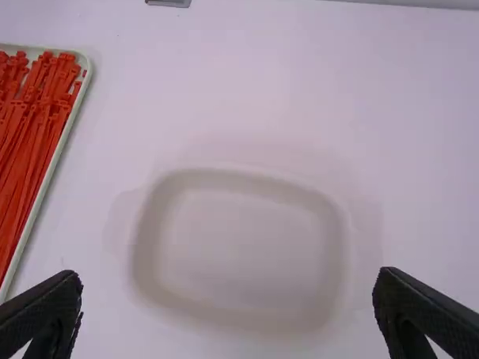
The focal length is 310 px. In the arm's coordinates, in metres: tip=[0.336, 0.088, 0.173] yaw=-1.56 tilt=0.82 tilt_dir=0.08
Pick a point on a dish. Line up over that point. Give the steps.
Dish: at (238, 244)
Where the gripper would land: (248, 290)
Gap right in the picture ≈ -0.009 m
Gap up in the picture ≈ 0.042 m
Picture right, in the arm's axes = (cos(yaw), sin(yaw)) = (cos(-1.56), sin(-1.56)) = (0.011, -1.000)
Picture up, in the arm's axes = (-sin(yaw), cos(yaw)) = (1.000, 0.011)
Move = gap right × picture right + gap up × picture up = -0.009 × (0.011, -1.000) + 0.042 × (1.000, 0.011) = (0.042, 0.009) m
Target = tip + move = (0.336, 0.088) + (0.042, 0.009) = (0.378, 0.097) m
Distance to move = √(0.042² + 0.009²) = 0.043 m
Lined up before moving (within 0.02 m)? 0.043 ≥ 0.02, so no
